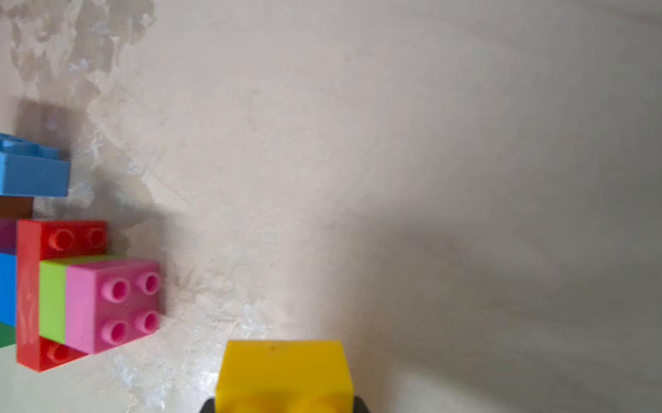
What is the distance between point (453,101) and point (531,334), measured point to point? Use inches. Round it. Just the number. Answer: 3
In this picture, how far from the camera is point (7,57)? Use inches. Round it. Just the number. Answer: 8
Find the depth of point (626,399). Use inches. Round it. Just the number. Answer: 4
